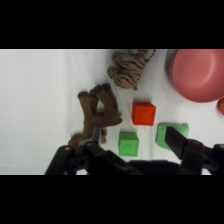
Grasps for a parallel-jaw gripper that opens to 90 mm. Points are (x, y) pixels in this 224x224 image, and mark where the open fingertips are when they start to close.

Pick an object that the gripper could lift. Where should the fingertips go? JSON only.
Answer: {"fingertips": [[142, 99], [142, 125]]}

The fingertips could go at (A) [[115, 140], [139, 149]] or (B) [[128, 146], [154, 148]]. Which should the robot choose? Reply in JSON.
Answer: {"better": "A", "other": "finger_hits_object"}

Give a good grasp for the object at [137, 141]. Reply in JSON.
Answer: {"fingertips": [[115, 142], [139, 143]]}

